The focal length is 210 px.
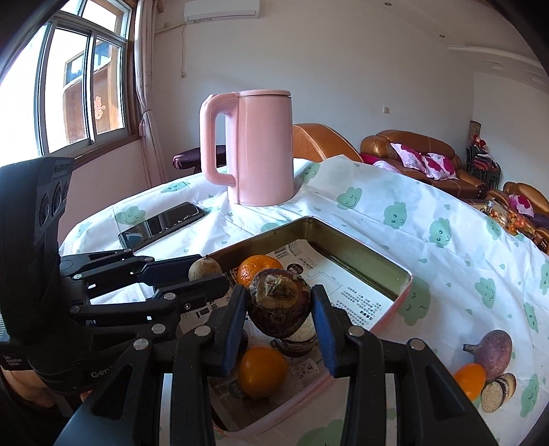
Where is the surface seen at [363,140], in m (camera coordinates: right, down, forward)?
(1.109, -1.240, 2.362)

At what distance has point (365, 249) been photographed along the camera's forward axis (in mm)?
206

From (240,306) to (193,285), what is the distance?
0.043m

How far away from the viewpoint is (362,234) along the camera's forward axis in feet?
0.960

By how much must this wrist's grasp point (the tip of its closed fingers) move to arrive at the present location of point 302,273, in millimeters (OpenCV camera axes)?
(28, 6, 107)

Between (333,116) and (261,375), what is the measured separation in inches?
104.37

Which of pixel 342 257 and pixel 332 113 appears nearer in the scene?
pixel 342 257

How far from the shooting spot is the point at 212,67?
5.244 ft

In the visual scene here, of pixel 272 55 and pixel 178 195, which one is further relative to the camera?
pixel 272 55

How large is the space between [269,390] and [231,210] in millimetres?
310

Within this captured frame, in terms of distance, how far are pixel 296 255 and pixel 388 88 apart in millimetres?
3043

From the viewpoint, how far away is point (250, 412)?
11.1 centimetres

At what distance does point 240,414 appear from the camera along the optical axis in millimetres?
109

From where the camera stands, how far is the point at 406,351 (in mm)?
60

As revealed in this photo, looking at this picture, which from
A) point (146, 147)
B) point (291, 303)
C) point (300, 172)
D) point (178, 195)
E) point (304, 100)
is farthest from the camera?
point (304, 100)

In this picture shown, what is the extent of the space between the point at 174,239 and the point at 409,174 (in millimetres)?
2179

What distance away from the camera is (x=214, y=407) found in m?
0.112

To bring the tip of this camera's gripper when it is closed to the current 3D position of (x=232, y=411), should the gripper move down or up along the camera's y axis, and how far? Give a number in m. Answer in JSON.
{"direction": "down", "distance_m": 0.090}

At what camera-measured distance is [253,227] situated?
31.5 centimetres

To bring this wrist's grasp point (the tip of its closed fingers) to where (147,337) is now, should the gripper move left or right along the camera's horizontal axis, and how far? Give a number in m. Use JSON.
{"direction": "left", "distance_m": 0.061}

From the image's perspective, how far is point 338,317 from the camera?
8.7cm

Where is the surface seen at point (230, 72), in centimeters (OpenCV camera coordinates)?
(-49.3, -172.1, 167.8)

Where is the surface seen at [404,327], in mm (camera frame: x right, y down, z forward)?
(126, 90, 167)

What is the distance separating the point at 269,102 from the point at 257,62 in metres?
2.150

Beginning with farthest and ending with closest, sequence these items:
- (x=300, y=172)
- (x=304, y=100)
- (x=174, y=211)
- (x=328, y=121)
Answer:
(x=328, y=121) > (x=304, y=100) > (x=300, y=172) > (x=174, y=211)

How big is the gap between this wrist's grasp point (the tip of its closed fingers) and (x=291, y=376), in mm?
73

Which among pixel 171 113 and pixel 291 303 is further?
pixel 171 113
